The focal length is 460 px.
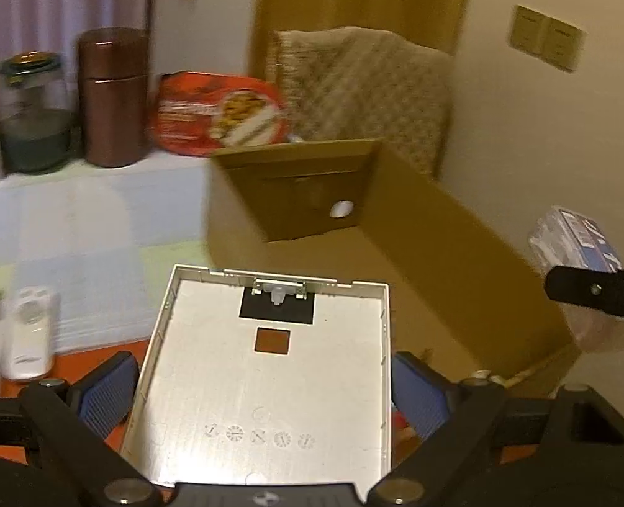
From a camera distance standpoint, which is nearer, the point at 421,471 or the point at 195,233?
the point at 421,471

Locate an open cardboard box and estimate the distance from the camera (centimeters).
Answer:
(432, 249), 49.7 centimeters

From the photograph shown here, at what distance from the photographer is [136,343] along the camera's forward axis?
404mm

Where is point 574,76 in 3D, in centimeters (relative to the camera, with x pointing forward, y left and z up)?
(74.2, -51.2, 33.1)

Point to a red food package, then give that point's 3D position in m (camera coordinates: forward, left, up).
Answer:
(221, 112), at (0.671, 0.135, 0.213)

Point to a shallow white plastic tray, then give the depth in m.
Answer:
(267, 379), 0.152 m

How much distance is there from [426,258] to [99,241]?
14.83 inches

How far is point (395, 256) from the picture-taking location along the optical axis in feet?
1.836

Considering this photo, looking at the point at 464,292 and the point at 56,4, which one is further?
the point at 56,4

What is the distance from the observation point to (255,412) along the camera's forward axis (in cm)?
14.3

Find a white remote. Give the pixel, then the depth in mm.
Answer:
(28,332), 365 mm

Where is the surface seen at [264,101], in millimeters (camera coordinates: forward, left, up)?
(671, 68, 229)

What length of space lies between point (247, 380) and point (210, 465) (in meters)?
0.032

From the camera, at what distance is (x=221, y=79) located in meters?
0.653

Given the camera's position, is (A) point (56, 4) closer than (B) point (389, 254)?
No

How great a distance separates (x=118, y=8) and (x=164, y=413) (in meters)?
1.538

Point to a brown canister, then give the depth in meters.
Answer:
(112, 97), 0.580 meters

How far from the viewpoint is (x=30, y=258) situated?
0.457 meters

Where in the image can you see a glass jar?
[35,118]

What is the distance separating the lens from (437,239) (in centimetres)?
48.7

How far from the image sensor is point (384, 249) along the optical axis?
57.6 cm

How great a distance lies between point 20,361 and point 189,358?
0.283m

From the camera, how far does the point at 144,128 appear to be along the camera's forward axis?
25.72 inches
